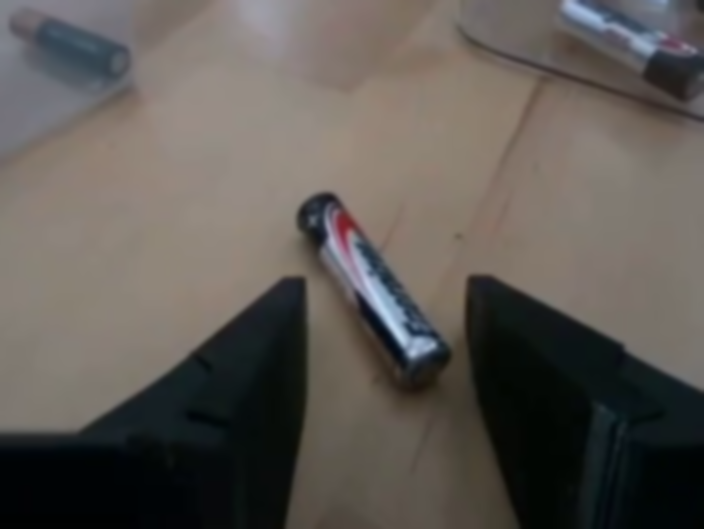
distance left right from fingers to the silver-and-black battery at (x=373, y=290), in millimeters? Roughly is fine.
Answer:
Left: 1 millimetre
